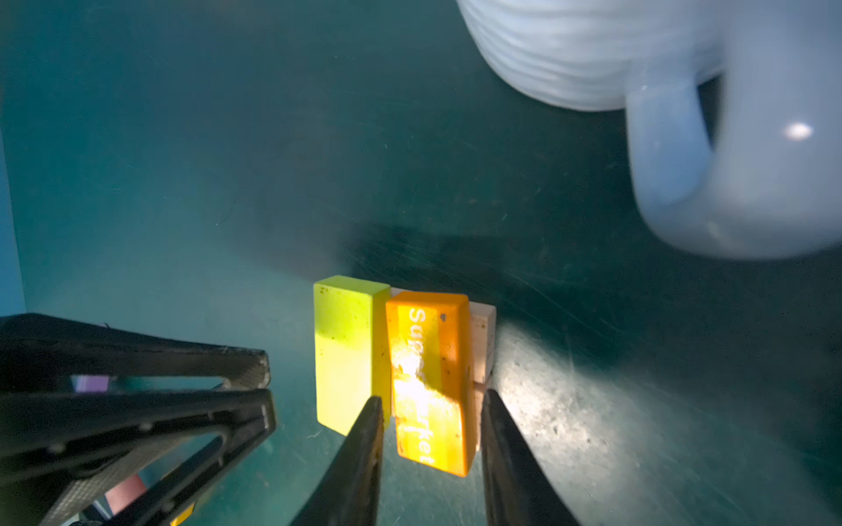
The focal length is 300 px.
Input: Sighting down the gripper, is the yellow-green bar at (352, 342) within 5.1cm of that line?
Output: yes
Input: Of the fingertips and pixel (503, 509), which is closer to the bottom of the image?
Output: Pixel (503, 509) is nearer the bottom of the image than the fingertips.
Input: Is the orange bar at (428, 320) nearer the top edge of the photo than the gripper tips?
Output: Yes.
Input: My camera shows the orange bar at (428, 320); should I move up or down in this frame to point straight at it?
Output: Up, in the image.
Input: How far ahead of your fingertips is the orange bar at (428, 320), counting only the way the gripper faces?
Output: Looks like 2cm.
